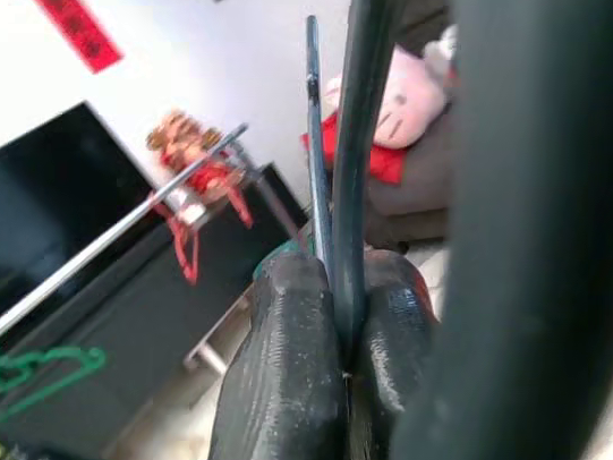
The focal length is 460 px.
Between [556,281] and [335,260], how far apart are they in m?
0.03

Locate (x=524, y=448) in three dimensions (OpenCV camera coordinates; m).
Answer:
(0.031, 0.031, 0.064)

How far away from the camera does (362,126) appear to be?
0.07 m

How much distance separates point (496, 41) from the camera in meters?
0.06

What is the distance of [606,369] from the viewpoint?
0.206 ft

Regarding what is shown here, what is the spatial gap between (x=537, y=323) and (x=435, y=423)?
2.3 cm

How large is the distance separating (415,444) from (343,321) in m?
0.03

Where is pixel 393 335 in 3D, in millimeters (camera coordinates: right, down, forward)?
(13, 16, 69)

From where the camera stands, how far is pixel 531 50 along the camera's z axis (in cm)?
6.1

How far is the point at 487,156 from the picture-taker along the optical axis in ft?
0.22

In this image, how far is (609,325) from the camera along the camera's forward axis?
0.206 feet

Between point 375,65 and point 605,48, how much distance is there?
31mm

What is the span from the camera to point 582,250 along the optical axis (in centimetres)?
6.2

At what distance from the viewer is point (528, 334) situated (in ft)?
0.21

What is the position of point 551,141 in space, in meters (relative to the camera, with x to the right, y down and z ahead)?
(0.033, -0.012, 0.062)

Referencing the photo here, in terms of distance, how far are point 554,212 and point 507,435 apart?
3.2 cm

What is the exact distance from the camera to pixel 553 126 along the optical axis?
2.41 inches
